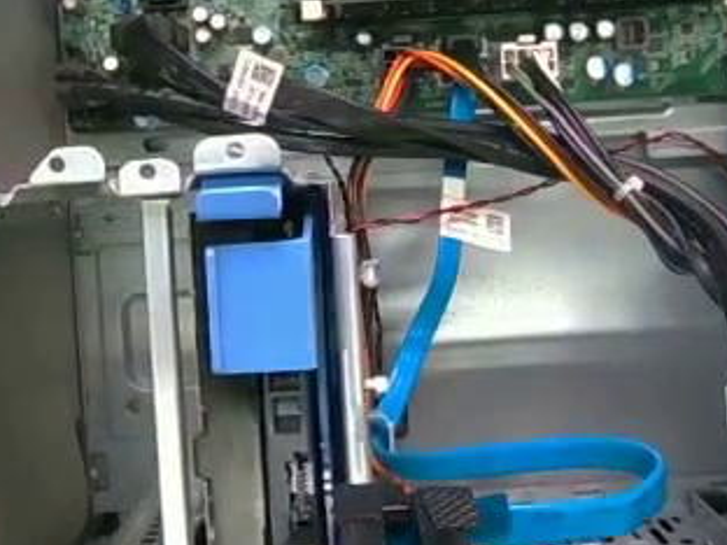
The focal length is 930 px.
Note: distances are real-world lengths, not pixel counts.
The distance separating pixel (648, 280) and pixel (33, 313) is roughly 21.8 centimetres.
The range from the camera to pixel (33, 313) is 29.2 centimetres.
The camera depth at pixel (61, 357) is 31.9 centimetres.
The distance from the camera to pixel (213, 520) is 19.8 centimetres.
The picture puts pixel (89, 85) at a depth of 27.8 centimetres.
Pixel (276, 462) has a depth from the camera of 19.6 centimetres.
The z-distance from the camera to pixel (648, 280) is 34.8 centimetres.
